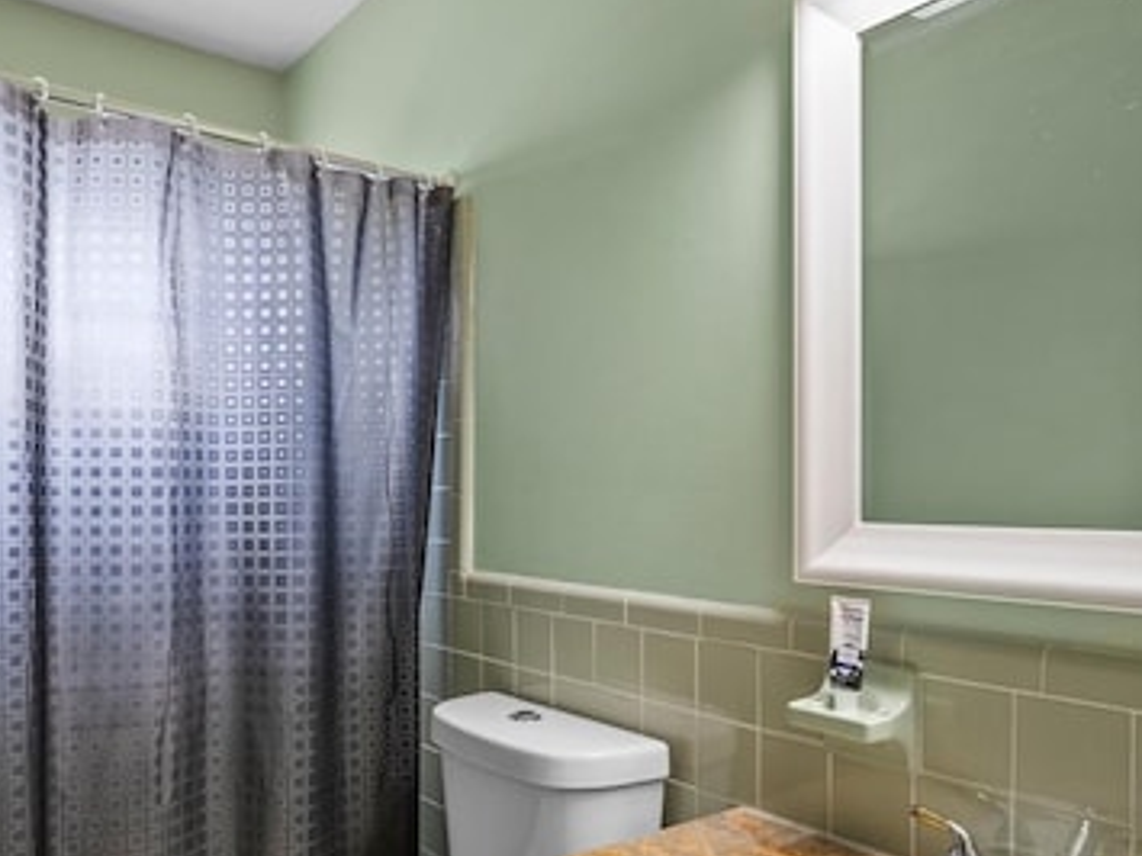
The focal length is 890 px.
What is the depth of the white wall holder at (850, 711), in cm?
105.2
